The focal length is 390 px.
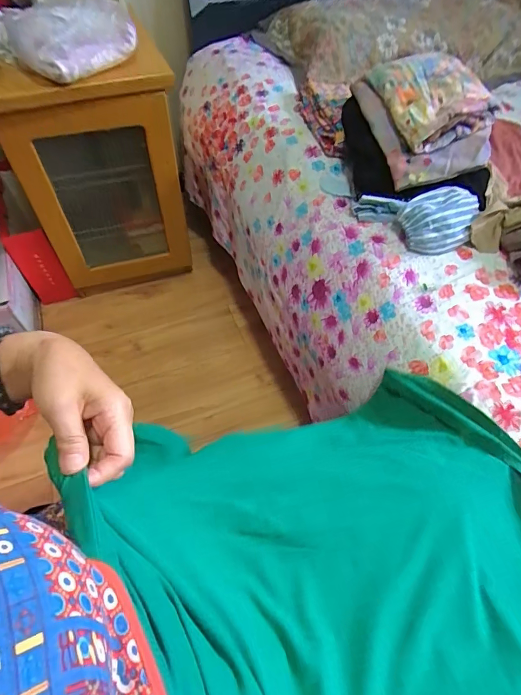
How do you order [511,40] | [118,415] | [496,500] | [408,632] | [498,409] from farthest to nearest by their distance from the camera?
[511,40] > [498,409] > [496,500] > [408,632] > [118,415]

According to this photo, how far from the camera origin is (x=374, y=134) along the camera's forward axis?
0.652m

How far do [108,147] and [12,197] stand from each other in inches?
26.04

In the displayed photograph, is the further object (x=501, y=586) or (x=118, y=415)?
(x=501, y=586)

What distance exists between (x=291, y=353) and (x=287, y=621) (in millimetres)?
541

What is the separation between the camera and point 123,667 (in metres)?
0.216

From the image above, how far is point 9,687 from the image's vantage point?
0.160m

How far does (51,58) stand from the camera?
0.784m

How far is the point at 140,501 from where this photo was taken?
1.130 feet

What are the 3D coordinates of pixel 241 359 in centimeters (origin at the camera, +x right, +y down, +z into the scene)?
(-5.2, 3.3, 106.1)

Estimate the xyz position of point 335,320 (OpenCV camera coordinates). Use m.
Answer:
(0.125, -0.044, 0.656)

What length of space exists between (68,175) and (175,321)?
1.497ft

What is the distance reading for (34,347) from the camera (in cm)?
31.9

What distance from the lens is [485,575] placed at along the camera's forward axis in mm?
376

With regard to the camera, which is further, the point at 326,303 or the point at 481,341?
the point at 326,303

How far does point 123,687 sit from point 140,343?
0.944 m

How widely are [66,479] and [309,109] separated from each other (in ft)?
2.609

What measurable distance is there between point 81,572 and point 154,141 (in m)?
0.972

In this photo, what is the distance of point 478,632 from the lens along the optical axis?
0.349 meters

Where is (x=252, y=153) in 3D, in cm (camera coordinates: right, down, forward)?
(-1.8, -41.2, 83.7)

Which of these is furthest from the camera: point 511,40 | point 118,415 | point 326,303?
point 511,40

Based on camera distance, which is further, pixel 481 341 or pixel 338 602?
pixel 481 341

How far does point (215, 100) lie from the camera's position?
913 mm
